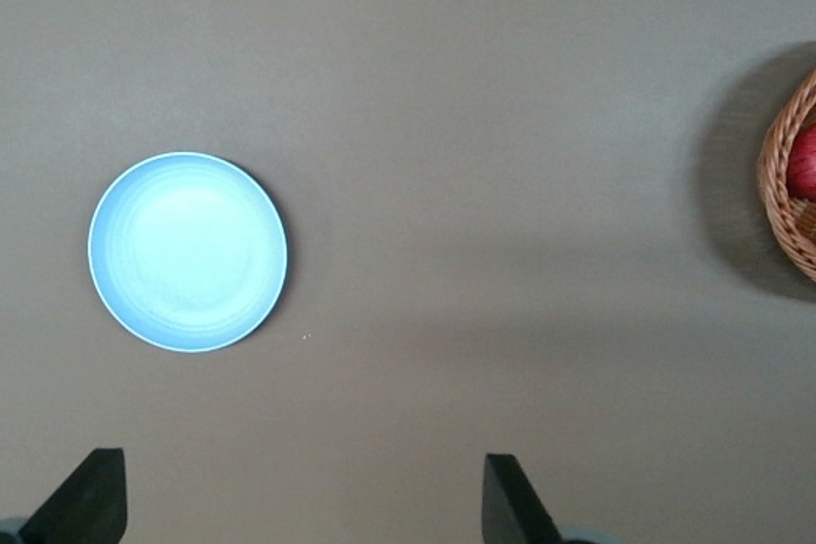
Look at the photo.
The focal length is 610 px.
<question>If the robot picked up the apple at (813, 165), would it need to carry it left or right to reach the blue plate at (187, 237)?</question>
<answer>Left.</answer>
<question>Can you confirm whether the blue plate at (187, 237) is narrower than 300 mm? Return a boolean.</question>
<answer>True</answer>
